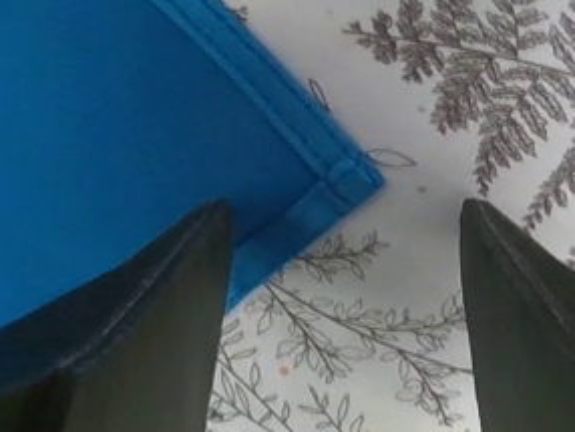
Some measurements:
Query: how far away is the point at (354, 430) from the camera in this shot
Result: 18.3 centimetres
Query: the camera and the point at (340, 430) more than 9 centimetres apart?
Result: yes
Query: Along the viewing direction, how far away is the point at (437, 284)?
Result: 16.0 centimetres
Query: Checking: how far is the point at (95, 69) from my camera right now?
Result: 14.9 centimetres
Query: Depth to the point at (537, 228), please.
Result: 14.9 centimetres
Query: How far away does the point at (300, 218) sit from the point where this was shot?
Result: 15.5 centimetres
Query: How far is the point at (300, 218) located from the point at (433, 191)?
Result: 2.6 centimetres
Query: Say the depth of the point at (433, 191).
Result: 15.0 centimetres
